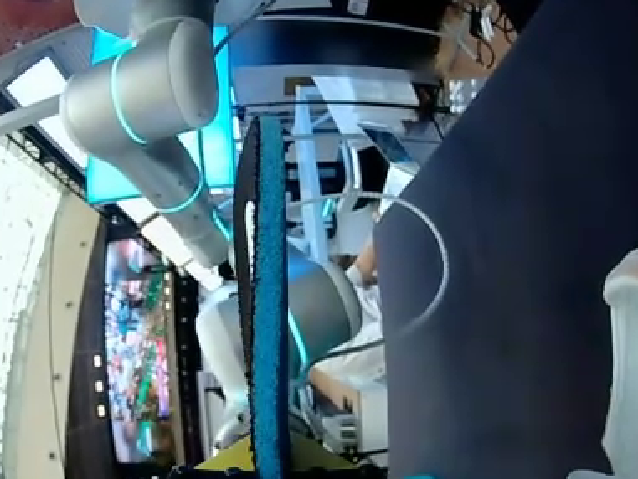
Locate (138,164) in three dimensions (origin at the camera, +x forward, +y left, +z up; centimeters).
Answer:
(40.4, 22.5, 10.3)

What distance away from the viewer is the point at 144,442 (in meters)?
5.03

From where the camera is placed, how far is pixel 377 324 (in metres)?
1.39

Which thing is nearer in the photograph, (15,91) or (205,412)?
(15,91)

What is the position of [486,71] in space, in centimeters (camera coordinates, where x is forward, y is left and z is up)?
(146.0, -82.6, 84.7)

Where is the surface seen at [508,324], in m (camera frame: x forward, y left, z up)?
(0.433, -0.266, -0.106)

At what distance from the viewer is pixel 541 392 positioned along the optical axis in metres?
0.34

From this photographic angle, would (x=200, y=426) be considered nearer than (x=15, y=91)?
No

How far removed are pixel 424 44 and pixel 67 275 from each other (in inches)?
228.82

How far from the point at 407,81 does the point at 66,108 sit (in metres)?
2.00

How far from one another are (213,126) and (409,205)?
37.00 inches

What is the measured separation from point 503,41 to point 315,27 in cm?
98.9

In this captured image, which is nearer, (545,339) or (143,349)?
(545,339)

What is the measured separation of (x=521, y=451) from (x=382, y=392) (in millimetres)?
2217

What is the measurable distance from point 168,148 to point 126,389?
6322mm

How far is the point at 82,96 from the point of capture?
0.998 ft

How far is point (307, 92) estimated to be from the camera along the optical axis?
253.0 centimetres

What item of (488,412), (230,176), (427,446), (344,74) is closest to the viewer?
(488,412)

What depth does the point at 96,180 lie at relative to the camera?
4.174 ft

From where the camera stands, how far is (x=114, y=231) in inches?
223.07

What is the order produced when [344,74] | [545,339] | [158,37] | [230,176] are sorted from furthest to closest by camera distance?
[344,74], [230,176], [545,339], [158,37]

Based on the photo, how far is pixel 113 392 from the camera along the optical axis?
508.0 cm

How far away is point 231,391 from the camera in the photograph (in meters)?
0.33
